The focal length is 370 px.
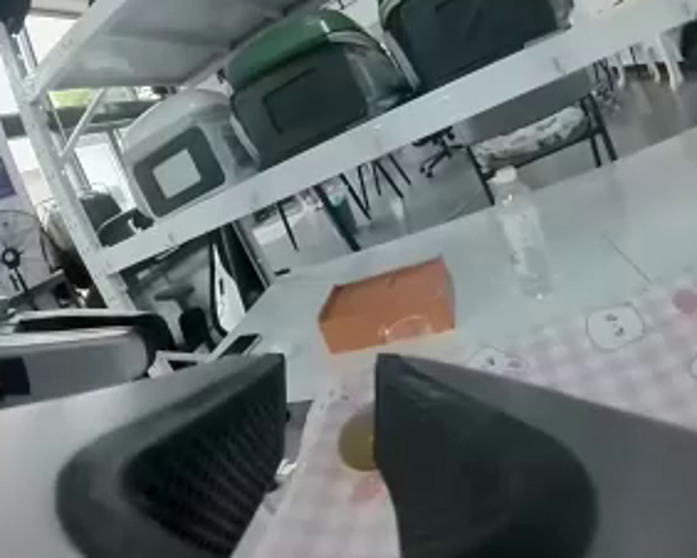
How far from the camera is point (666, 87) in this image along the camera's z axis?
7.761ft

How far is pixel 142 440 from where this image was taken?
57mm

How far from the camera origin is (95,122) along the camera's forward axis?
4.269 m

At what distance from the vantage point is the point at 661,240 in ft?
1.821

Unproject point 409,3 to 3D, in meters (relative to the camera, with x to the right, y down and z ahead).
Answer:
(0.106, -0.441, 0.494)

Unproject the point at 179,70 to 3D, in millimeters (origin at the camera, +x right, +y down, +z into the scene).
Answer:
(-527, -619, 951)

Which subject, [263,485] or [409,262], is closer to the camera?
[263,485]

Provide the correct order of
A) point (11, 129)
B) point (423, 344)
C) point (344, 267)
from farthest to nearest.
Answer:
1. point (11, 129)
2. point (344, 267)
3. point (423, 344)

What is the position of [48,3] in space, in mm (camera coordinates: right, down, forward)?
(-4307, -3602, 3350)

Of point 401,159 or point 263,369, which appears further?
point 401,159

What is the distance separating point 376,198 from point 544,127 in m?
2.640

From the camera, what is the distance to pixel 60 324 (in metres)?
0.208

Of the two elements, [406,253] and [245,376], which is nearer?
[245,376]

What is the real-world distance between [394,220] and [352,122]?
8.023 ft

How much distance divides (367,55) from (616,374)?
0.592 metres

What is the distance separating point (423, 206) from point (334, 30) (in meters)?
2.558

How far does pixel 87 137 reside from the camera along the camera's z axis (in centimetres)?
418.1

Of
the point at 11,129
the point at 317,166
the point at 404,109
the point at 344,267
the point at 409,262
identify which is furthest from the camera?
the point at 11,129

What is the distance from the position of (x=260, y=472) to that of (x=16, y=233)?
4378 mm

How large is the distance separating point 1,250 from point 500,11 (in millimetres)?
4271

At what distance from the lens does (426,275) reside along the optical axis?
71.1 cm

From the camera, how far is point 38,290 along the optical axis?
3042mm

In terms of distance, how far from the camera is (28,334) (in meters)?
0.170
